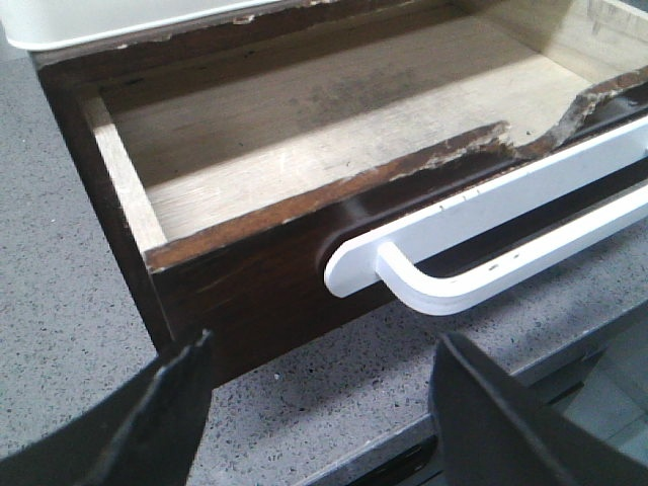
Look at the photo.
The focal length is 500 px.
Counting only the direction the gripper points, the drawer at (244,141) is ahead of the jaw tips by 20 cm.
The lateral correction needed for the drawer at (244,141) is to the left.
As shown by the wrist cam, the gripper reaches the drawer at (244,141) in aim by moving up.
In the gripper's forward direction, the gap from the tips to the white handle at (432,296) measures 5 cm.
The lateral shift required before the jaws line up with the white handle at (432,296) is 4 cm right.
